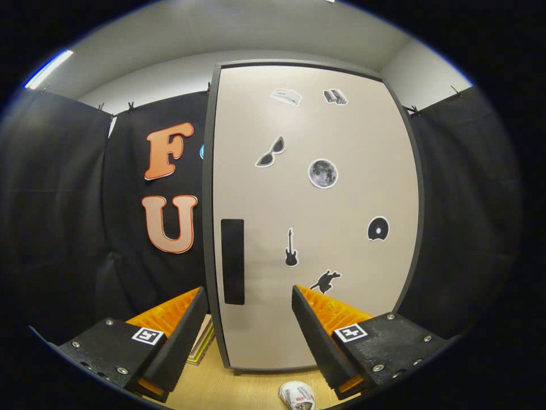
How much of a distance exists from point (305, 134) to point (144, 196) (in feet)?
2.82

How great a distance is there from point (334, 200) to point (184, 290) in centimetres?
86.0

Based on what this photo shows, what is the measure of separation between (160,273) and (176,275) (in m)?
0.10

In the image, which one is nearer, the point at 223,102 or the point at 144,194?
the point at 223,102

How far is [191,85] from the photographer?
913mm

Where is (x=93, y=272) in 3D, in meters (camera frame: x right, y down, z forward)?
(-0.924, 0.404, 0.564)

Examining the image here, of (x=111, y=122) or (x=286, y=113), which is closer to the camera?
(x=286, y=113)

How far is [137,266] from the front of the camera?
2.441ft

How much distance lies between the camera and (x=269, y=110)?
0.26m

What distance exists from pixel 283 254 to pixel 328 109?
273 millimetres

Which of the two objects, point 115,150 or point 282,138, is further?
point 115,150

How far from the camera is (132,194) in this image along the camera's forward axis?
0.77 metres

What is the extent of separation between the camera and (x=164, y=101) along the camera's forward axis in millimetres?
845

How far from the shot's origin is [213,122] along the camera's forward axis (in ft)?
0.85

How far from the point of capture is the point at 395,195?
258mm

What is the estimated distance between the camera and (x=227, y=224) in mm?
251

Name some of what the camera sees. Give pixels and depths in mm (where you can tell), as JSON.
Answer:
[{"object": "dark rectangular handle", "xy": [232, 260], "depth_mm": 249}, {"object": "moon", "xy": [323, 173], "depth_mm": 258}, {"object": "white shoe", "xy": [298, 395]}, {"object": "disc", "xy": [378, 229], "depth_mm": 257}, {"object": "shoe cabinet", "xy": [211, 171], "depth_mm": 257}, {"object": "guitar", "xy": [289, 250], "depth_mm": 256}]

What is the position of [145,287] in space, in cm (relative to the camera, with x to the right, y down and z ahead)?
(-66.9, 51.1, 73.7)
